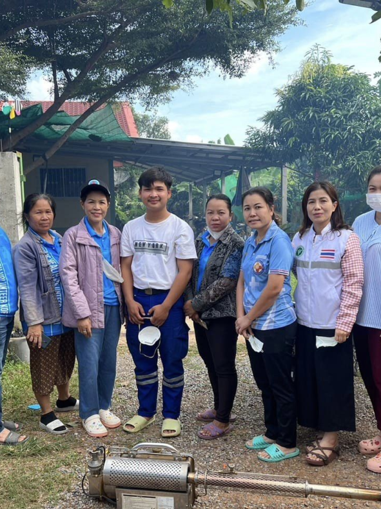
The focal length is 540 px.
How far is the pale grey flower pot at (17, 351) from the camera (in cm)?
569.1
